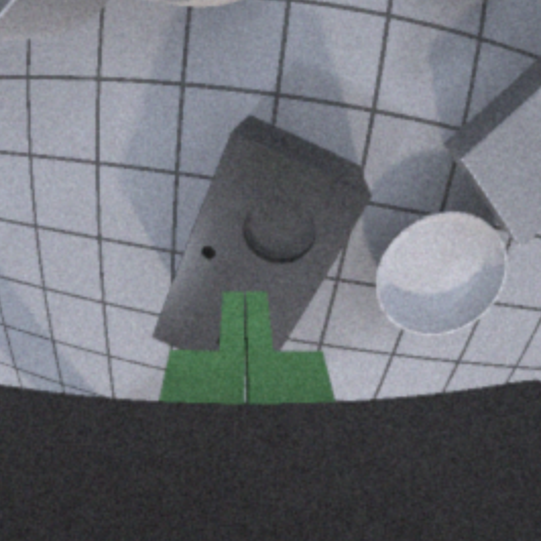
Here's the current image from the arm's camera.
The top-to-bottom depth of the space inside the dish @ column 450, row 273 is 0.014 metres.
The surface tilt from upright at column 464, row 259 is 90°.
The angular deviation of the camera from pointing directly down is 30°.
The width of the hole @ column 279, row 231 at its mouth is 0.033 metres.
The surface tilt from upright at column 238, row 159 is 90°.
